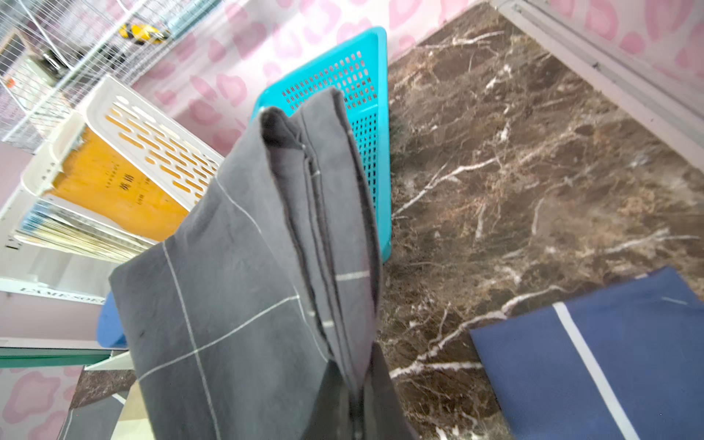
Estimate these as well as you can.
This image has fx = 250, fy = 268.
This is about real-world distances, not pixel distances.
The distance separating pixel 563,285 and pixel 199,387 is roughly 31 centimetres.
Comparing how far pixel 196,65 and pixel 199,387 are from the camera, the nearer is pixel 199,387.
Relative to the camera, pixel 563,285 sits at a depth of 24 centimetres.
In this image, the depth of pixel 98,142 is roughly 30 centimetres.
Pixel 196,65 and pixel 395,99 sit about 39 centimetres from each other.
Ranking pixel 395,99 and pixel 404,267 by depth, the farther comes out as pixel 395,99.
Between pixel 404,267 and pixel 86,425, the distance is 68 centimetres.
